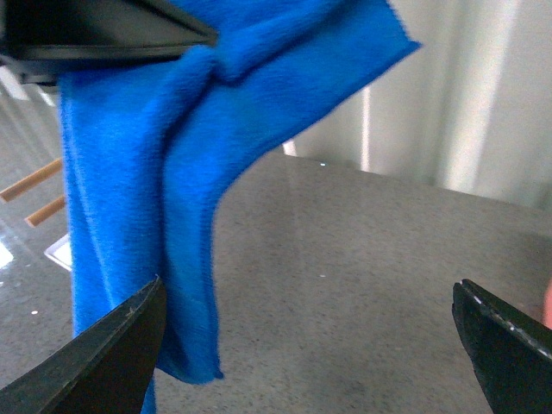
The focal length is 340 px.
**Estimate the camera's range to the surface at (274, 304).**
42 cm

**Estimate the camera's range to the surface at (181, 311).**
12 cm

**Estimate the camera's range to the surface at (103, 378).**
7 cm

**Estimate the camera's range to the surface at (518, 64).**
39 cm

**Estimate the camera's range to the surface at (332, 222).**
52 cm

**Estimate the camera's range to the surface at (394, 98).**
50 cm

